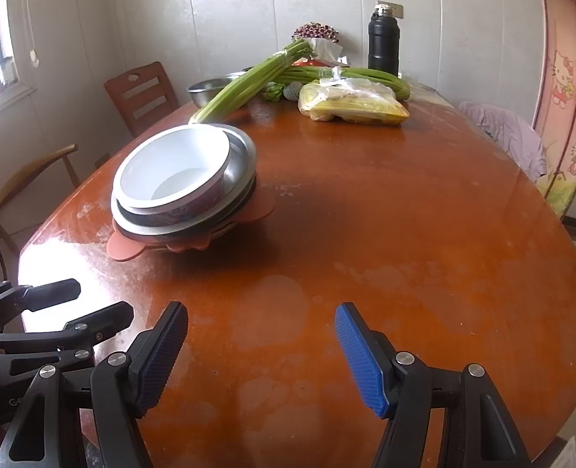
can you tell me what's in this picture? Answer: a shiny reddish-brown table with stacked bowls, some long green vegetables, a yellow bag and a black bottle on it, with black gripper fingers in the foreground.
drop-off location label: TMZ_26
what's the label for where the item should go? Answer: TMZ_26
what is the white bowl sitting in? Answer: a metal bowl
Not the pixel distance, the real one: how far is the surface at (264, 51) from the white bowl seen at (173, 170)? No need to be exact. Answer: roughly 107 centimeters
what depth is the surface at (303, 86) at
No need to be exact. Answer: roughly 52 centimeters
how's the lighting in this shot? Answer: daylight, with glare on the left of the table
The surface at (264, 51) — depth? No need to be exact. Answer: roughly 99 centimeters
